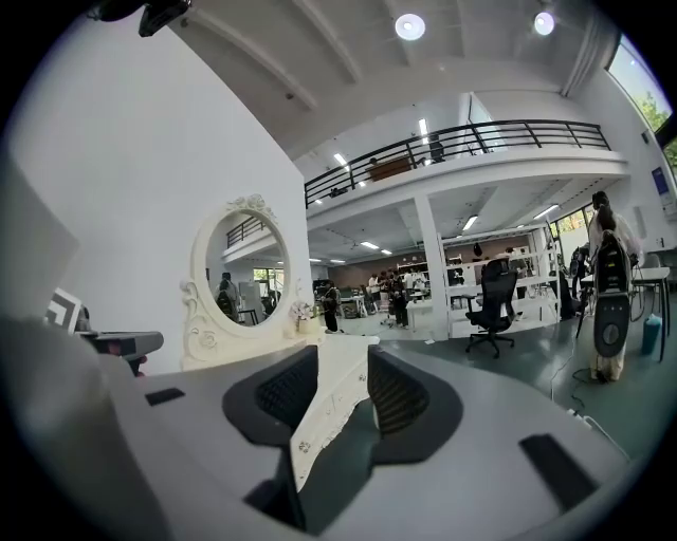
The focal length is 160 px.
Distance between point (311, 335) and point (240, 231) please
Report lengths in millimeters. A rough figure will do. ~646 mm
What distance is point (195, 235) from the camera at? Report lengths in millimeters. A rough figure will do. ~489 mm
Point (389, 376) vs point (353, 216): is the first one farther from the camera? Nope
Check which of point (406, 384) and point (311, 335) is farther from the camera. Point (311, 335)
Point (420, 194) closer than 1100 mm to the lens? Nope
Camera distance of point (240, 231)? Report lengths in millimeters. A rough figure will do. ~703 mm
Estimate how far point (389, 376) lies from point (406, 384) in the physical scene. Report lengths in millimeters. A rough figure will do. ~14 mm
